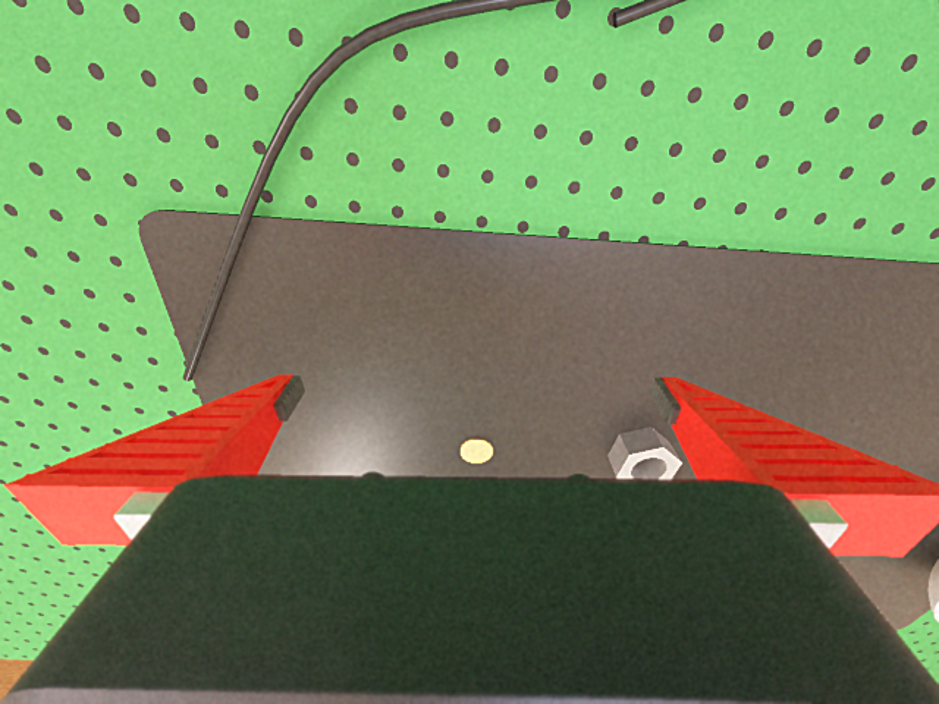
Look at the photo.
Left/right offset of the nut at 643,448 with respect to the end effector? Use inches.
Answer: right: 3.7in
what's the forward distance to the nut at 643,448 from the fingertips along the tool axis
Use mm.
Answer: 61mm
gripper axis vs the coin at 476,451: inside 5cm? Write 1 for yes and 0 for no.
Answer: 0
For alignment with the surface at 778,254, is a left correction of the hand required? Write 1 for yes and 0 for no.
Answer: 0
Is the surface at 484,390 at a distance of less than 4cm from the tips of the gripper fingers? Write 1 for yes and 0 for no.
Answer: 0
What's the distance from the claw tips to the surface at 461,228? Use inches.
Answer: 3.3in
